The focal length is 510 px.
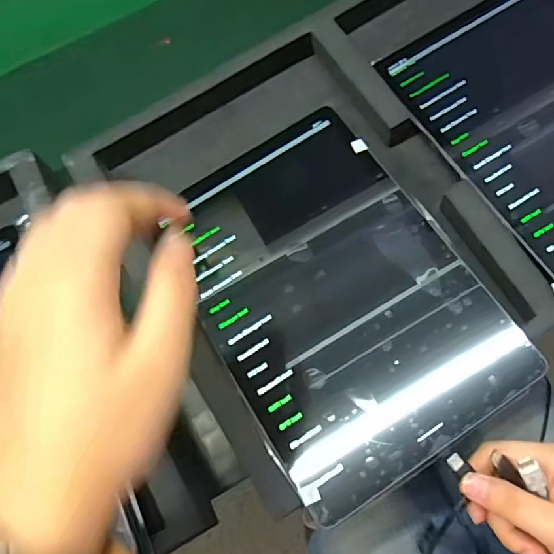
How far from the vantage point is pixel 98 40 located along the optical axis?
56.8 centimetres

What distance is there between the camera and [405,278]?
0.32 meters

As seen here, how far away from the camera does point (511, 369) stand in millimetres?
284

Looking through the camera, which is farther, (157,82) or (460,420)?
(157,82)

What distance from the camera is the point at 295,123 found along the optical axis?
0.40 meters

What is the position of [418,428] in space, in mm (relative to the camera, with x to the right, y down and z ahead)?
(86, 91, 286)

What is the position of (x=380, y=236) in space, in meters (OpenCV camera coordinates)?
(0.074, -0.027, 0.342)

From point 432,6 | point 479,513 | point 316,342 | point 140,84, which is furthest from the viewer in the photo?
point 140,84

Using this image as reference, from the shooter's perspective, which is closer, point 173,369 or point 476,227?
point 173,369

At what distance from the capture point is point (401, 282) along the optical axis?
323mm

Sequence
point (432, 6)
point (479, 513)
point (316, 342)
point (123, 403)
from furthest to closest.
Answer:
point (432, 6)
point (316, 342)
point (479, 513)
point (123, 403)

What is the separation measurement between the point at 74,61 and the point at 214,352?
38.6cm

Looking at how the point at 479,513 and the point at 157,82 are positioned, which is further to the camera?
the point at 157,82

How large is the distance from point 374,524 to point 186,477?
0.687ft

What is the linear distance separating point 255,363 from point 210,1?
41.9 centimetres

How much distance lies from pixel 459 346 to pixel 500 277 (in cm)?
6.2

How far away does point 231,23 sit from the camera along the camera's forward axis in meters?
0.58

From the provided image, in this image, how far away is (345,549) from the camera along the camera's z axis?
0.44 meters

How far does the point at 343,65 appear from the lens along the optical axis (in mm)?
386

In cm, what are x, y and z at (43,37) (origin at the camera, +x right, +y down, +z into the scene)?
(-32.4, -34.3, 83.8)

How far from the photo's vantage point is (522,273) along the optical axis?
311mm

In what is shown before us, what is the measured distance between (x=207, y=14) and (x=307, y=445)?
47.2cm

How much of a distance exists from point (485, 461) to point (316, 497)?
10.2 centimetres
